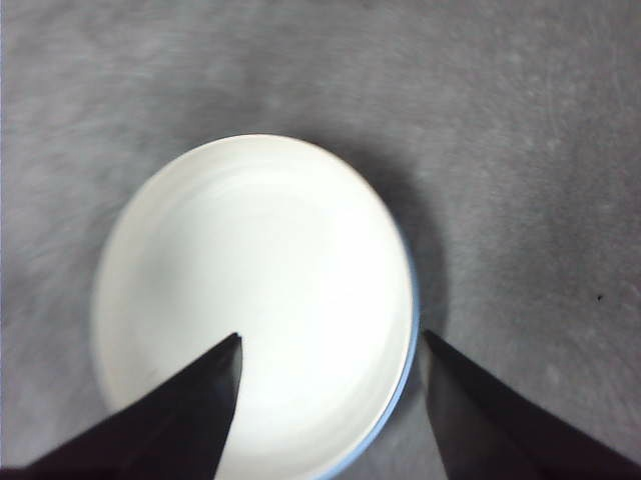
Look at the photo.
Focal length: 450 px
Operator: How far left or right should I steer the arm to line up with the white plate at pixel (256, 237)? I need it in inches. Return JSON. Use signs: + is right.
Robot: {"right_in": -1.8}
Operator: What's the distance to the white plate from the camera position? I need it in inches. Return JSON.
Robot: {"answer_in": 11.5}
